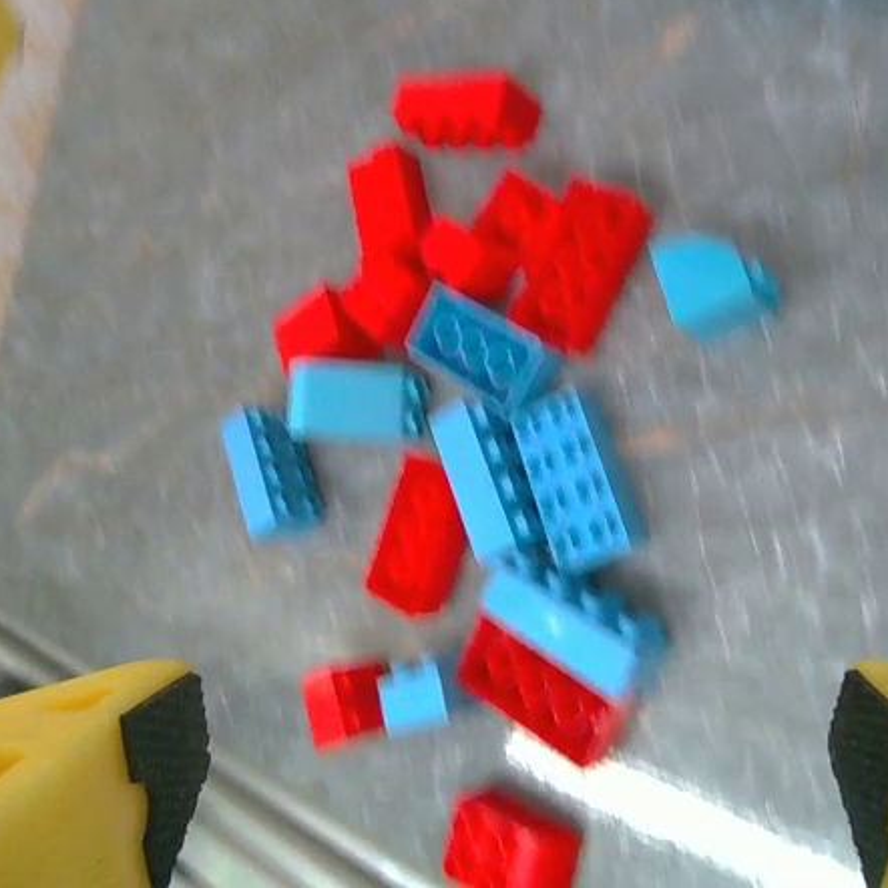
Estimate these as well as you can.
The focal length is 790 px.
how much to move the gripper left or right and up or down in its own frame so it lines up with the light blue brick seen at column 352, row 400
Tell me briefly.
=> It's 72mm left and 80mm down.
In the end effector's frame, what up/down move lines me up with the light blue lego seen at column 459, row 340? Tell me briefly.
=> Go 51mm down.
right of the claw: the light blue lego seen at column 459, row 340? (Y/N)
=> N.
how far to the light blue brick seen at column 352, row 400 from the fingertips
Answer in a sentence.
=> The Euclidean distance from the gripper fingertips to the light blue brick seen at column 352, row 400 is 267mm.
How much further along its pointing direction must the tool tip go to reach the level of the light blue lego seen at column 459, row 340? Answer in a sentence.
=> The forward distance from the fingertips along the tool axis to the light blue lego seen at column 459, row 340 is 242mm.
